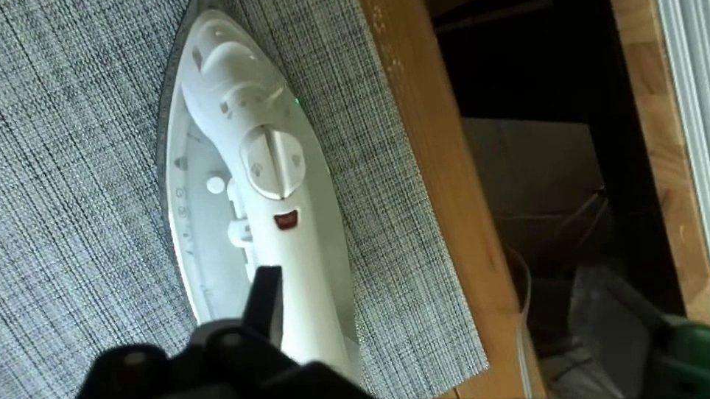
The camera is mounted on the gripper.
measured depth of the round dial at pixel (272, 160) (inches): 9.6
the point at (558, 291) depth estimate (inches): 41.8
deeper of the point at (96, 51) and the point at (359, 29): point at (359, 29)
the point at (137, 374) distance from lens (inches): 3.9
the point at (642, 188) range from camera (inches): 16.6
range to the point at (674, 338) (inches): 4.7
